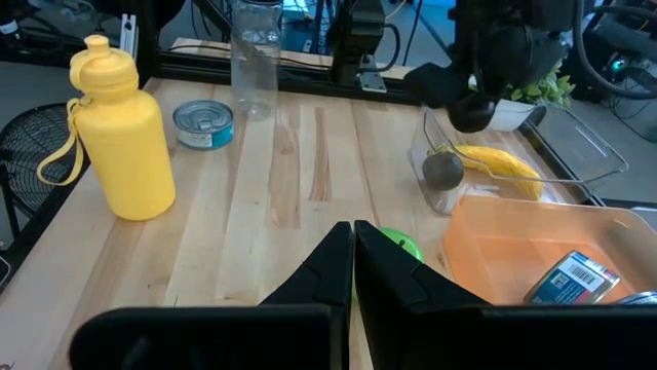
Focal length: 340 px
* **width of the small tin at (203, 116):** 8 centimetres
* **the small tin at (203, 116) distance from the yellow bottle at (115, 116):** 20 centimetres
